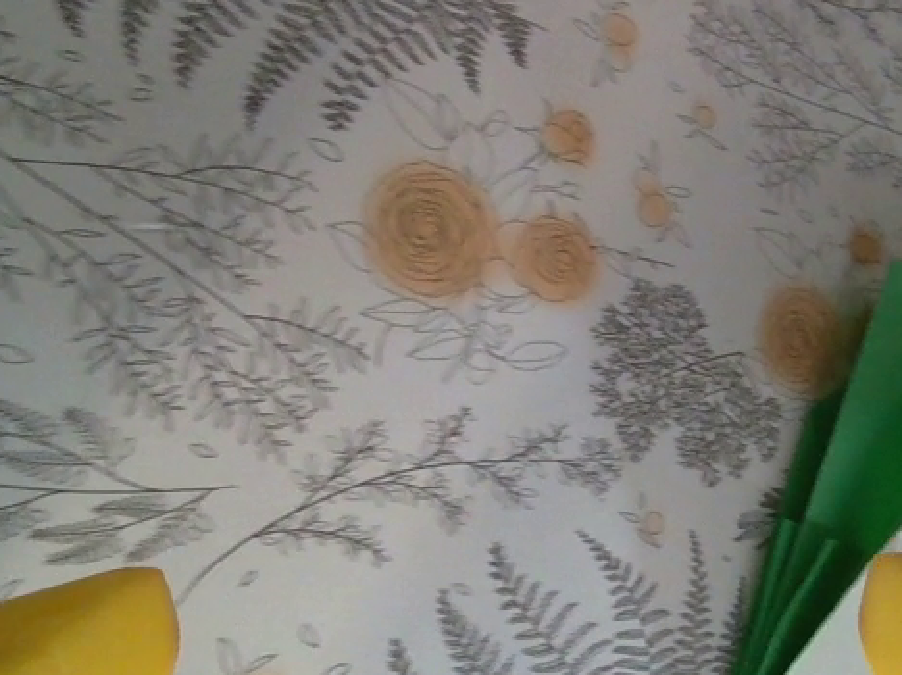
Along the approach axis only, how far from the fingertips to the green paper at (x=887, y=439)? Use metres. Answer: Roughly 0.154 m.
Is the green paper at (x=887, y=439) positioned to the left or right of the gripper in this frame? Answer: Right.
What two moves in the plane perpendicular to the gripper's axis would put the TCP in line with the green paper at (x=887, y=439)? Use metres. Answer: Right 0.136 m, then down 0.082 m.
